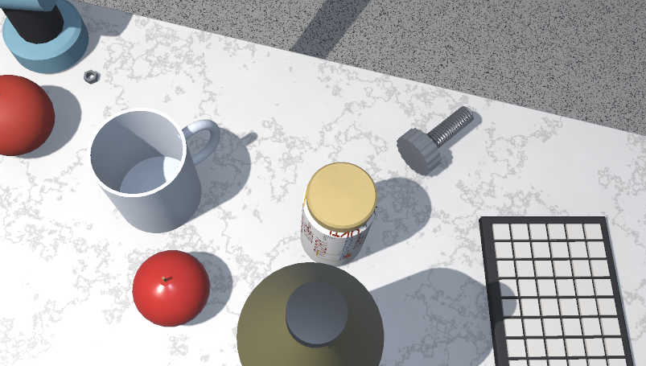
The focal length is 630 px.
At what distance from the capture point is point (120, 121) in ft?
1.861

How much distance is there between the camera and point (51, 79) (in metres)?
0.686

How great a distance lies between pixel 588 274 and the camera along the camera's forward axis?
2.041 ft

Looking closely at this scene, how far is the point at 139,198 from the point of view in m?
0.535

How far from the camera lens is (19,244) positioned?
0.619 metres

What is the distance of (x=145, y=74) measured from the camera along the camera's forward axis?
69.5 cm

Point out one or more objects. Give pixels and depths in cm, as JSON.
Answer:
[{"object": "mug", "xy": [148, 162], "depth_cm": 65.3}, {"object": "bolt", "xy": [426, 145], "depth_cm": 63.0}, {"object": "bottle", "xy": [310, 322], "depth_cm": 30.0}, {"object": "jar", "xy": [337, 213], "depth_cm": 51.3}]

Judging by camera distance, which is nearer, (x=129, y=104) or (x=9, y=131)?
(x=9, y=131)

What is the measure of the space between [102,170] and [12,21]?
19.3cm

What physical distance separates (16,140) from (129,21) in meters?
0.199

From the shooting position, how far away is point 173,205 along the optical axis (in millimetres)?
580

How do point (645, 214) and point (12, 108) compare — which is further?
point (645, 214)

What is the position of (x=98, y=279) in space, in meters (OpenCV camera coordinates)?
(-0.218, 0.094, 0.611)

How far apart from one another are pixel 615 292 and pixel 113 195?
19.06 inches

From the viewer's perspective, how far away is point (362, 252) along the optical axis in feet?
2.084

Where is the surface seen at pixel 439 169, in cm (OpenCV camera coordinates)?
(12.5, -1.5, 67.3)

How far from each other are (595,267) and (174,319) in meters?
0.409

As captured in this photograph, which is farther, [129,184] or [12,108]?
[129,184]
